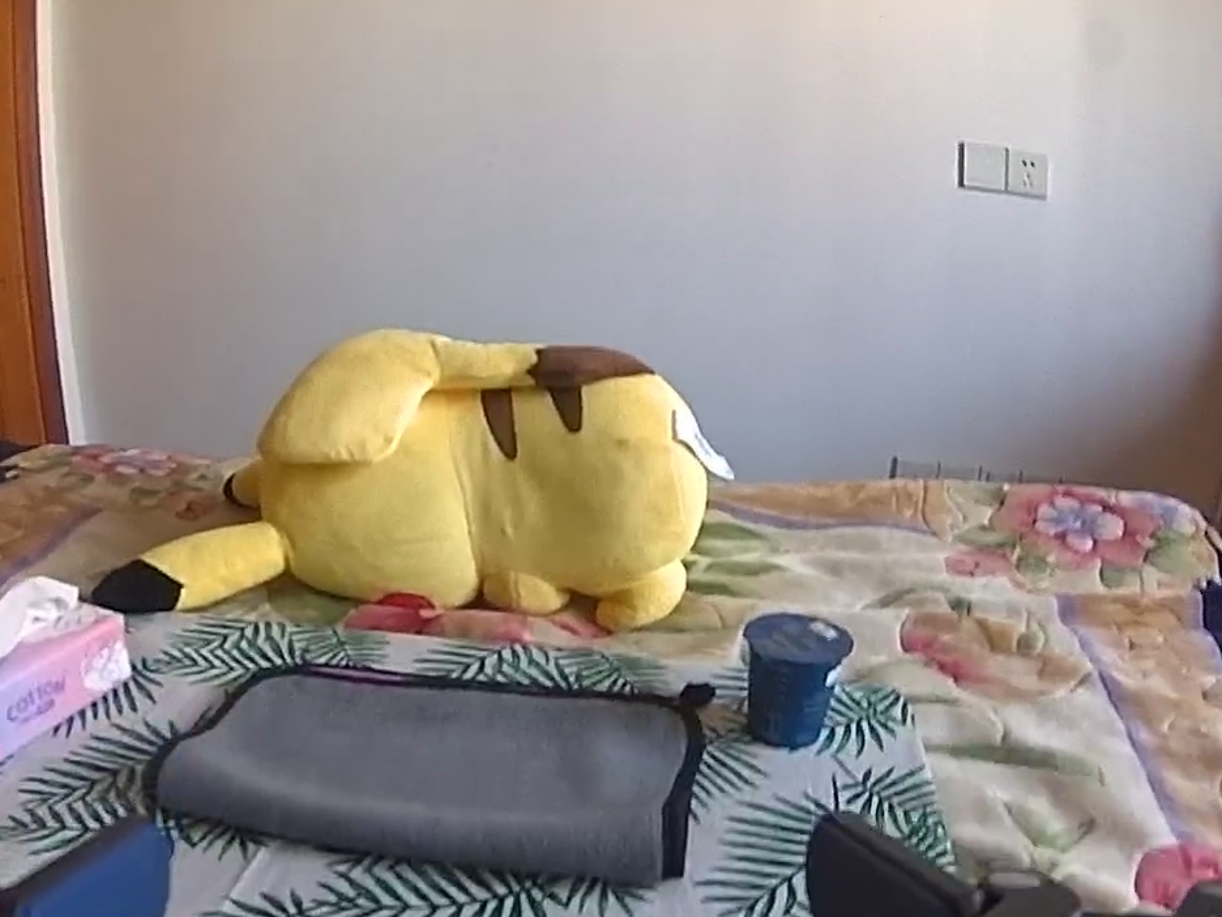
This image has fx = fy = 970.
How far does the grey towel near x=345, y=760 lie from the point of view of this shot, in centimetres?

Around 53.7 cm

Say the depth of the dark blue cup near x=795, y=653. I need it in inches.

Around 21.3 in

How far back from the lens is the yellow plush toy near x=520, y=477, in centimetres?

Around 75.8 cm

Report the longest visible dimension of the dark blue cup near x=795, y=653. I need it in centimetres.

Around 8.1 cm

